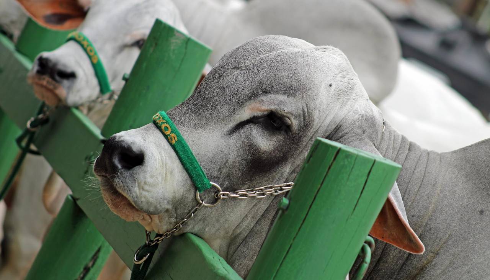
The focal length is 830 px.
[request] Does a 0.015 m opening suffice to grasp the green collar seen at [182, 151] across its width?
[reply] no
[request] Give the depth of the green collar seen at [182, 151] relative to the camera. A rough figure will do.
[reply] ~1.7 m
